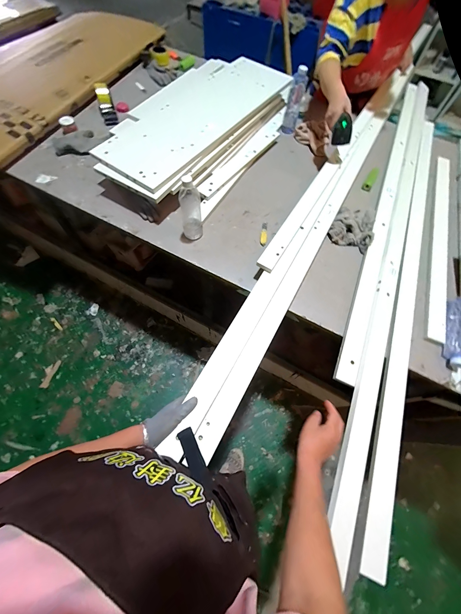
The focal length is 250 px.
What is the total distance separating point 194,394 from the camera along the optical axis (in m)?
0.579

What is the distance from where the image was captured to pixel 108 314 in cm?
152.4

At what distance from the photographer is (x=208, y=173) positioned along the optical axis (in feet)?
2.988

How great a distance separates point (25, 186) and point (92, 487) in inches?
69.73

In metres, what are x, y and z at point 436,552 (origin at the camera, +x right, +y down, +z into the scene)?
(0.896, 1.066, 1.064)

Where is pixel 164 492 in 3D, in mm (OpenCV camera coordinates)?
(-66, 185, 245)

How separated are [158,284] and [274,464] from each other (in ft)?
3.531

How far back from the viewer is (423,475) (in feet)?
3.938

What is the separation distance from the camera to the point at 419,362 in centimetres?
70.1

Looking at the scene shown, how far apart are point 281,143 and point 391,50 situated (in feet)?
1.730

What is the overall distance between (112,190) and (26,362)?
1125mm

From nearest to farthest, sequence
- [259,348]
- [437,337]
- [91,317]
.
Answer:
1. [259,348]
2. [437,337]
3. [91,317]

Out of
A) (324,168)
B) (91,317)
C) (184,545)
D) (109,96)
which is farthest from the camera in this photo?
(91,317)

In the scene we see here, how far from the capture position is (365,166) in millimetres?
983

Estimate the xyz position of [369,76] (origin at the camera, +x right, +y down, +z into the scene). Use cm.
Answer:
(58.4, -97.0, 103.3)

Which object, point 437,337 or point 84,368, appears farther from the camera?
point 84,368

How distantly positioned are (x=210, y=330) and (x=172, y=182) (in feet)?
2.259

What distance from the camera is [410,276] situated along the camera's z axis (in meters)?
0.776

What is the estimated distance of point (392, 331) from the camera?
705mm

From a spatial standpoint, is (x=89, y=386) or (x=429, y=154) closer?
(x=429, y=154)

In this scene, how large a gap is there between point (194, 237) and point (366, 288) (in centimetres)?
57.6

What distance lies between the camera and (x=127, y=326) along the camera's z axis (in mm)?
1489
